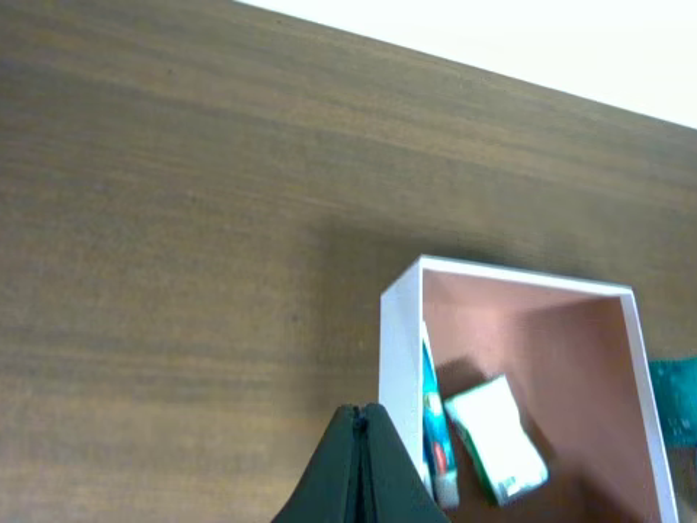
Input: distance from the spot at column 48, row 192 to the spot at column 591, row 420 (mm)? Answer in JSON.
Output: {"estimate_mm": 498}
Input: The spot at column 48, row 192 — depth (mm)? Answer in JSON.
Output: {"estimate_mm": 396}
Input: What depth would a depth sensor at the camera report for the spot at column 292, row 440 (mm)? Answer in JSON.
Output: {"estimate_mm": 365}
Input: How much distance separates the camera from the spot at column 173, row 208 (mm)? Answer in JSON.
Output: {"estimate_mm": 416}
